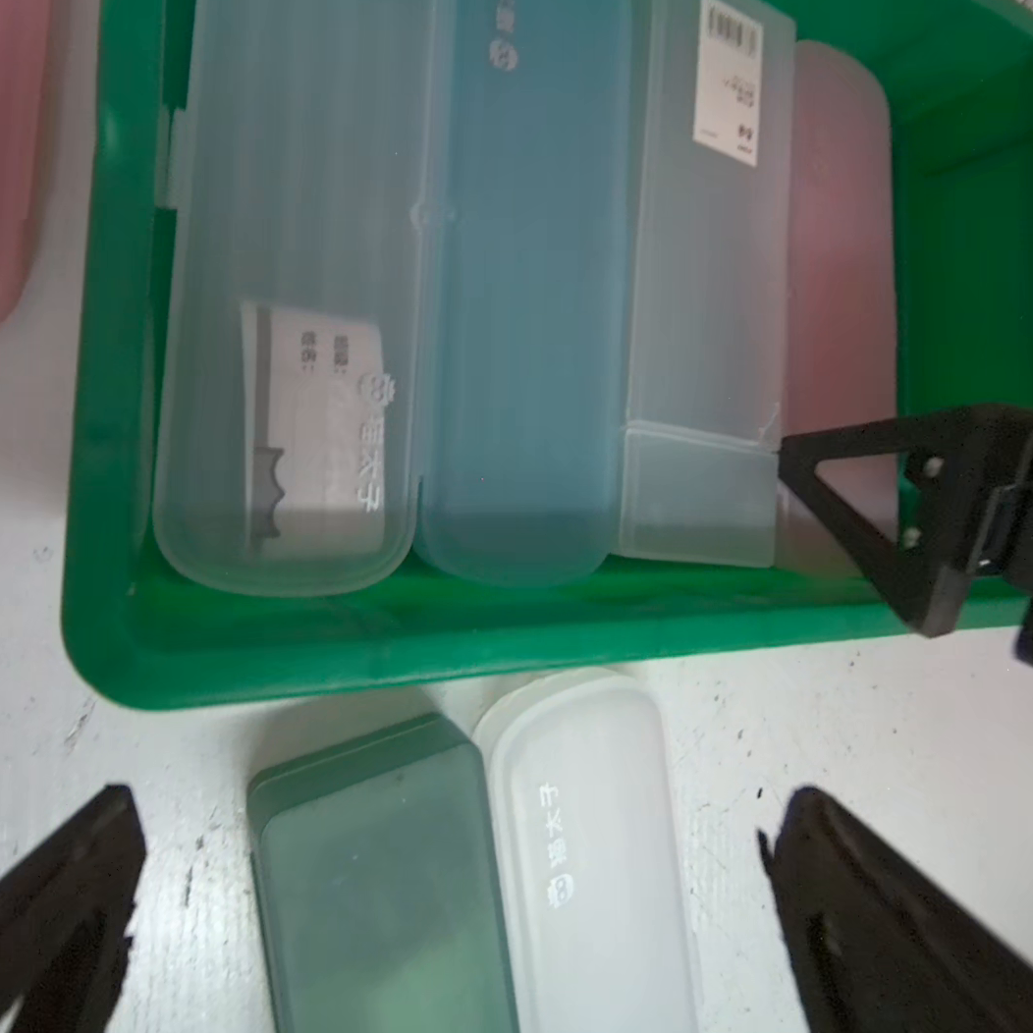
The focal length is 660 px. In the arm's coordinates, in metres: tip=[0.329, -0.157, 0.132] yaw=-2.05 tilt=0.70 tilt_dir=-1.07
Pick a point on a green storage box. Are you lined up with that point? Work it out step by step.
Green storage box: pixel (174, 644)
Going straight down, the gripper lands at: (305, 679)
Gap right in the image ≈ -0.035 m
Gap up in the image ≈ 0.017 m
Image right, in the arm's axes = (cos(yaw), sin(yaw)) = (cos(-2.05), sin(-2.05)) = (-0.461, -0.887)
Image up, in the arm's axes = (-sin(yaw), cos(yaw)) = (0.887, -0.461)
Move = gap right · image right + gap up · image up = -0.035 · (-0.461, -0.887) + 0.017 · (0.887, -0.461) = (0.031, 0.023) m
Target = tip + move = (0.329, -0.157) + (0.031, 0.023) = (0.360, -0.134) m
Distance to move = √(0.031² + 0.023²) = 0.039 m
Lined up (within 0.02 m)? 0.039 ≥ 0.02, so no
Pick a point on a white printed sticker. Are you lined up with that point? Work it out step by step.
White printed sticker: pixel (731, 34)
Going straight down, the gripper lands at: (305, 679)
Gap right in the image ≈ 0.156 m
Gap up in the image ≈ 0.216 m
Image right, in the arm's axes = (cos(yaw), sin(yaw)) = (cos(-2.05), sin(-2.05)) = (-0.461, -0.887)
Image up, in the arm's axes = (-sin(yaw), cos(yaw)) = (0.887, -0.461)
Move = gap right · image right + gap up · image up = 0.156 · (-0.461, -0.887) + 0.216 · (0.887, -0.461) = (0.120, -0.238) m
Target = tip + move = (0.329, -0.157) + (0.120, -0.238) = (0.449, -0.395) m
Distance to move = √(0.120² + (-0.238)²) = 0.267 m
Lined up (within 0.02 m)? 0.267 ≥ 0.02, so no
